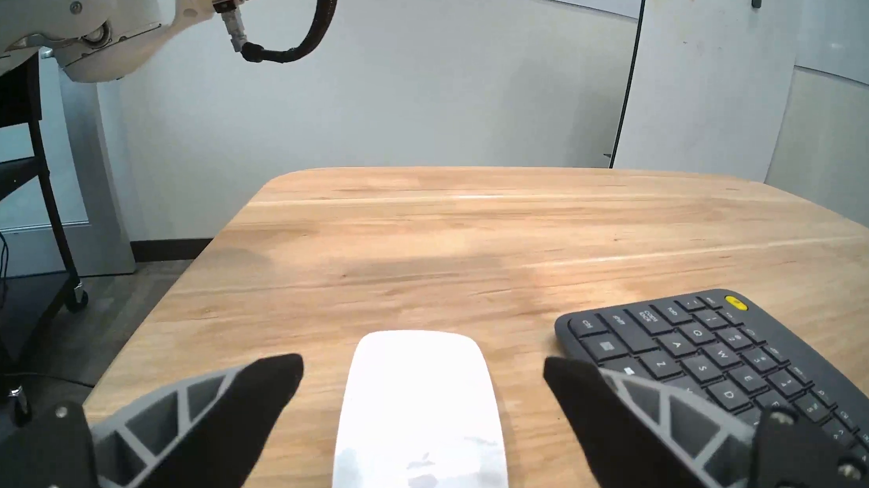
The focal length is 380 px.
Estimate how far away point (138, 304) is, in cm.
140.0
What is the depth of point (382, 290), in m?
0.244
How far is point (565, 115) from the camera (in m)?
1.895
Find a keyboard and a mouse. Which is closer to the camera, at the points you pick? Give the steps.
Keyboard: at (731, 367), depth ≈ 16.3 cm
Mouse: at (422, 455), depth ≈ 12.6 cm
Depths: 12.6 < 16.3
Answer: mouse
